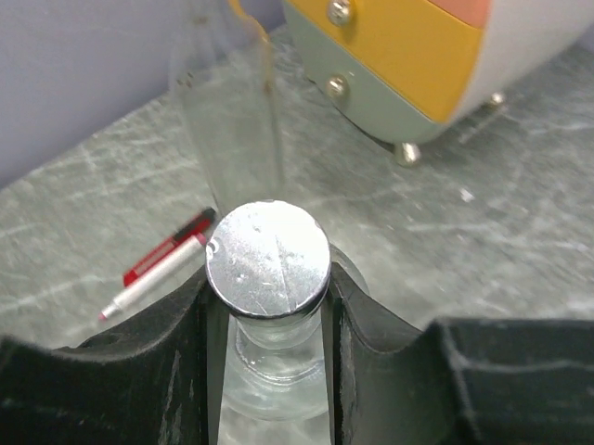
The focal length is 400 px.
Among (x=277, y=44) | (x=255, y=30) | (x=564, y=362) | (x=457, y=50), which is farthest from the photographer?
(x=277, y=44)

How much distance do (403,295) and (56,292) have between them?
11.95 inches

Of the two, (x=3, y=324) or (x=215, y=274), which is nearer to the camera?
(x=215, y=274)

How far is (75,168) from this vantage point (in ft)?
1.38

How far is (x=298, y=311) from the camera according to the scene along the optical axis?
0.10m

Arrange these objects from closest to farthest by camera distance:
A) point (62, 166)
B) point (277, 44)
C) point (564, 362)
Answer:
point (564, 362), point (62, 166), point (277, 44)

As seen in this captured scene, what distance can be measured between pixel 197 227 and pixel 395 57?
222mm

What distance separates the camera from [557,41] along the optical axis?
1.042ft

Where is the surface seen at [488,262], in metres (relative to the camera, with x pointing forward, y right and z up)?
(0.350, 0.166, -0.035)

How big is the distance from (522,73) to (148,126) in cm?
37.2

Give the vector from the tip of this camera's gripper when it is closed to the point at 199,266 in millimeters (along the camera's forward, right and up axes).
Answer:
(212, -82, -22)

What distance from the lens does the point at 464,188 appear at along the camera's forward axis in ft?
1.27

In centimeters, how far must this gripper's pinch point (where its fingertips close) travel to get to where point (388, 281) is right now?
21.6

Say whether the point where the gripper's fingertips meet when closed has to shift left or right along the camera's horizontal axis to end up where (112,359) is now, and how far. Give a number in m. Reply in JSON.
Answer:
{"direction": "left", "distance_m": 0.019}

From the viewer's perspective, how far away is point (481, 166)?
1.310 ft

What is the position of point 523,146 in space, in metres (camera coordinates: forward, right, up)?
(0.410, 0.232, 0.078)

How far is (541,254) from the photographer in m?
0.35

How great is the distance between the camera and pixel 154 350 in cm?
6.8

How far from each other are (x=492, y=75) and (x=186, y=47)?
212mm

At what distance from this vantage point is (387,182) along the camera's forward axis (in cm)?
39.5

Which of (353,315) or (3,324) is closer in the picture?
(353,315)

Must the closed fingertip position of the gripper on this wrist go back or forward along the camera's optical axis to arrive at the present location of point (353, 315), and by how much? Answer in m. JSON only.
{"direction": "back", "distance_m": 0.059}

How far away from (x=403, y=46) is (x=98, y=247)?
314 mm

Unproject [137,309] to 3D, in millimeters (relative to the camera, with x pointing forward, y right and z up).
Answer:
(345, -137, -75)

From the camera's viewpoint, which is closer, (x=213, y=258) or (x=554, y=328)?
(x=554, y=328)

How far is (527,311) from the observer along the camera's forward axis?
328 millimetres

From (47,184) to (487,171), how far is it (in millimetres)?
447
